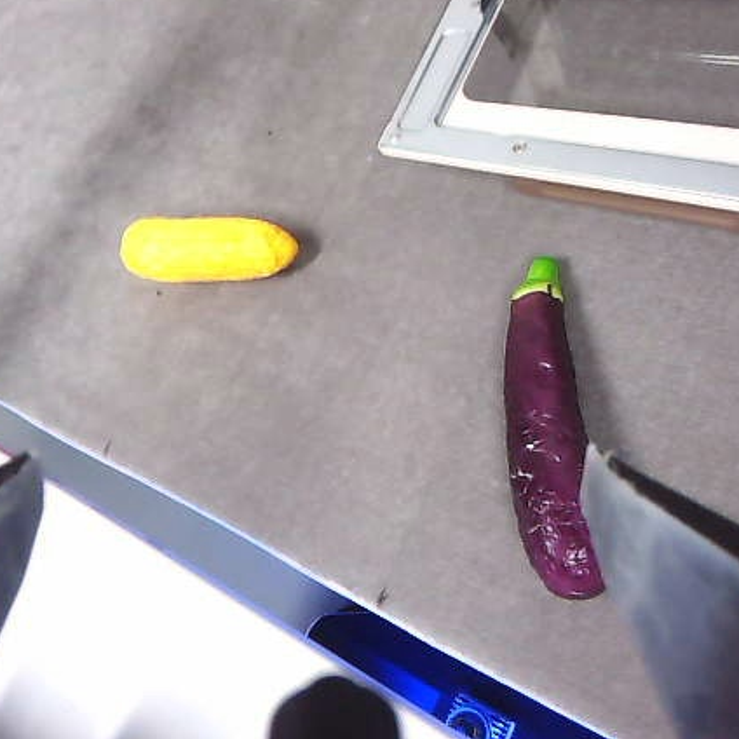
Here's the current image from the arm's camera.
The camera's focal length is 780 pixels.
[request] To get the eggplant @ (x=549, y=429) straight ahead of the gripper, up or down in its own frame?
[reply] down
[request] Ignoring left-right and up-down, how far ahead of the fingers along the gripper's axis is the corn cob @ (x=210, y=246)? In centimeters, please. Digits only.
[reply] 36.9
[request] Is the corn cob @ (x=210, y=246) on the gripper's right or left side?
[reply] left
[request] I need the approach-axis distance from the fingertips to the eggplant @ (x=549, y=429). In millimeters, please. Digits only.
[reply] 206
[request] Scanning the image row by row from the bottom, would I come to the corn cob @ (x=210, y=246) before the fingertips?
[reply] no
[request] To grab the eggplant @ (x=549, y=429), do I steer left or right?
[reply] right
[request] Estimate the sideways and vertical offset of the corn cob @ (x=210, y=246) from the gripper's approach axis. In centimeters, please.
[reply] left 7.1, down 6.2
